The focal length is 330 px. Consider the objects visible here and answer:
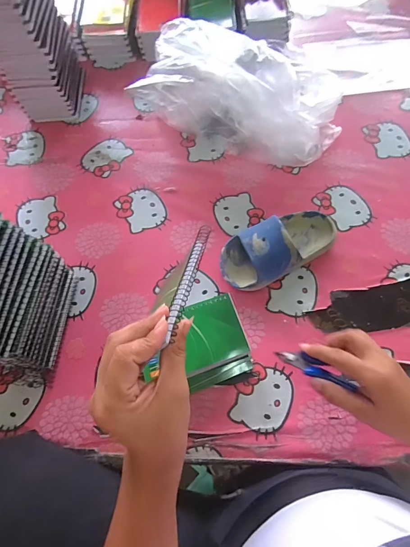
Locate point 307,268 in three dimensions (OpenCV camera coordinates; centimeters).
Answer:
(14.9, -0.8, 48.6)

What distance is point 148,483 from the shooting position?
9.86 inches

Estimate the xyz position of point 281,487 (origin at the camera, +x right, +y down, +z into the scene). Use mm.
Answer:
(88, 244, 379)

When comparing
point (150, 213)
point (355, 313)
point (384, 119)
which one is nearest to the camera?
point (355, 313)

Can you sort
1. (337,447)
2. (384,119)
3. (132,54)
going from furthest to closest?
1. (132,54)
2. (384,119)
3. (337,447)

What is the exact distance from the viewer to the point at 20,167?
58.3 centimetres

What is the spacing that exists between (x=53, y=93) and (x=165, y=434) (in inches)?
23.05

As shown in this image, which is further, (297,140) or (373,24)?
(373,24)

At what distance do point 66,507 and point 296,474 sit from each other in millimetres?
250

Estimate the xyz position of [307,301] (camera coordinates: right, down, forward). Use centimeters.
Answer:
(14.3, 3.9, 46.4)

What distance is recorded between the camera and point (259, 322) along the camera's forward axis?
17.96 inches

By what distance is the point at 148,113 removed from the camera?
623mm

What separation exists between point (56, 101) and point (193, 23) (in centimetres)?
26.8

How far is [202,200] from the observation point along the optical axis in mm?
538

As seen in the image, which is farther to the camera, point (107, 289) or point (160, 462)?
point (107, 289)

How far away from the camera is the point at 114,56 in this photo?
66.7 centimetres

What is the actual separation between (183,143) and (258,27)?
280 millimetres

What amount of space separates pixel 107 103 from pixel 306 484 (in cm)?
69.2

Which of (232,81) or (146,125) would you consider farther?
(146,125)

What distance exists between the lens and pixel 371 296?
18.28 inches

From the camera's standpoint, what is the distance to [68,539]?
304mm

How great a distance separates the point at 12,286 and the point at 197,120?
39.8 cm

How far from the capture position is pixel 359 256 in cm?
49.4
